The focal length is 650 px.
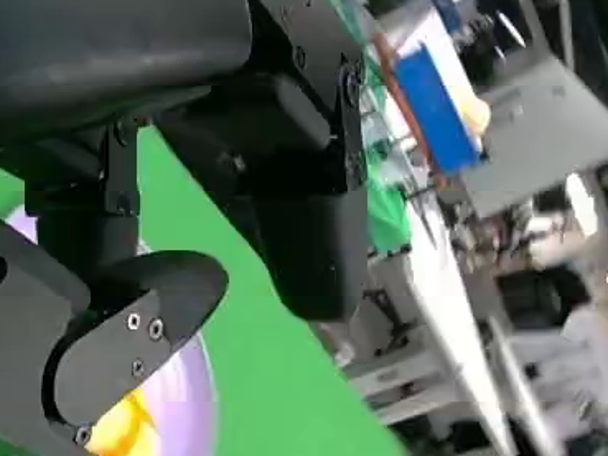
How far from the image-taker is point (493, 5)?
532.8 centimetres

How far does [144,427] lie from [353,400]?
1.438ft

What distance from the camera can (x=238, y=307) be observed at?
60.9 cm

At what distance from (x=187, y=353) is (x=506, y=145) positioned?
1.250 meters

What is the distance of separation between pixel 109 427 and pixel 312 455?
30.5 centimetres

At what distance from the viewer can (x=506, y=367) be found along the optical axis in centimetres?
282.9

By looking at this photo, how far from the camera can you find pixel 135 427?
0.368 m

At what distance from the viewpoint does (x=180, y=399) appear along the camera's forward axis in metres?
0.439

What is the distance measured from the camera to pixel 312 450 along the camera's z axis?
618 mm

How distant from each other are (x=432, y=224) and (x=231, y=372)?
1.138 meters

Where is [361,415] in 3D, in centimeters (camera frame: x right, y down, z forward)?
(6.9, 22.9, 78.7)

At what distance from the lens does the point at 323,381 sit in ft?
2.373

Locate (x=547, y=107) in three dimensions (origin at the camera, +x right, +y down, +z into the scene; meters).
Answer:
(0.569, -0.282, 1.563)

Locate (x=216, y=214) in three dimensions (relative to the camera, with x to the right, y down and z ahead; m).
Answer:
(-0.089, -0.013, 0.658)

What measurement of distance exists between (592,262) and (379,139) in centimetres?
378.3

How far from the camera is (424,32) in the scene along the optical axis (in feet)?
5.401

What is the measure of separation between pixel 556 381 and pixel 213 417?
168.54 inches

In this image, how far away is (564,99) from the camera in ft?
5.107
